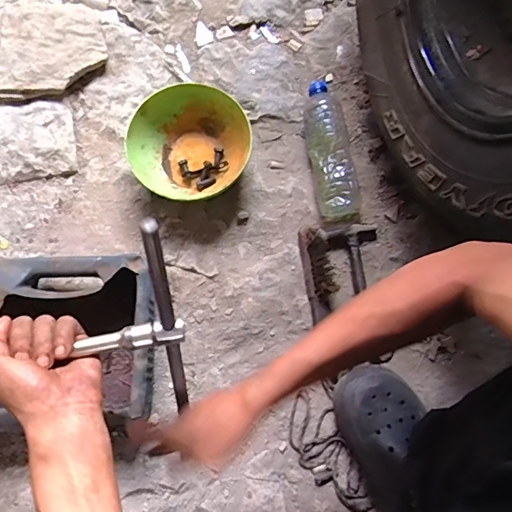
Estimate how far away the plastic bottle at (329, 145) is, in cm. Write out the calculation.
Endpoints: (316, 80), (343, 226)
Real size ≈ 24.3 cm
Size in pixels = √((343 - 316)² + (226 - 80)²) = 148 px
Focal length ≈ 450 px
Depth = focal length × real size / size in pixels = 450 × 24.3 / 148 = 73.9 cm
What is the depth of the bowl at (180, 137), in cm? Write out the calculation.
Endpoints: (124, 141), (252, 141)
Real size ≈ 20.8 cm
Size in pixels = 252 - 124 = 128 px
Depth = focal length × real size / size in pixels = 450 × 20.8 / 128 = 73.1 cm
